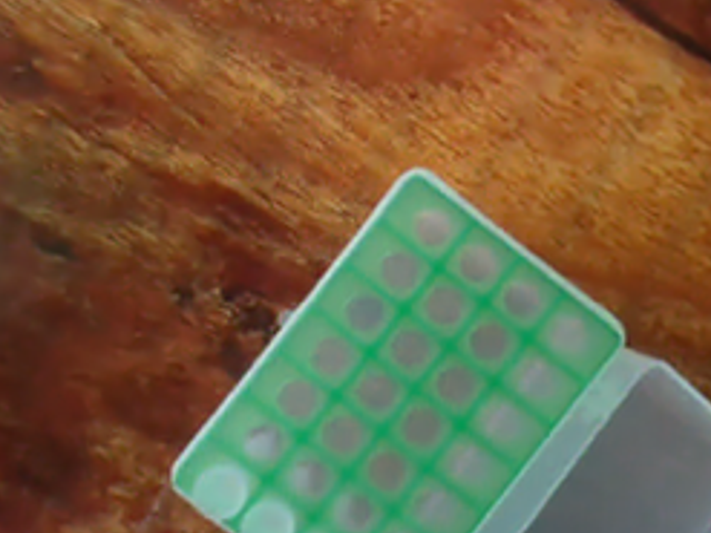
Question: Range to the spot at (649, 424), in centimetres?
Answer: I'd estimate 47.5 cm.

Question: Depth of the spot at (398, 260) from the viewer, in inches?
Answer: It's roughly 16.0 in from the lens.

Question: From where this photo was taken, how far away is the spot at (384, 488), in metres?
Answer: It's 0.402 m away.

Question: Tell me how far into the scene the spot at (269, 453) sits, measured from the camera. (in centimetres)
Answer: The camera is 40.2 cm from the spot at (269, 453).

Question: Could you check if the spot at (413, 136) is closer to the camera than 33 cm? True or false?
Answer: false

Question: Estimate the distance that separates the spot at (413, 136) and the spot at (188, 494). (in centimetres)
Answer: Just about 19.6 cm.

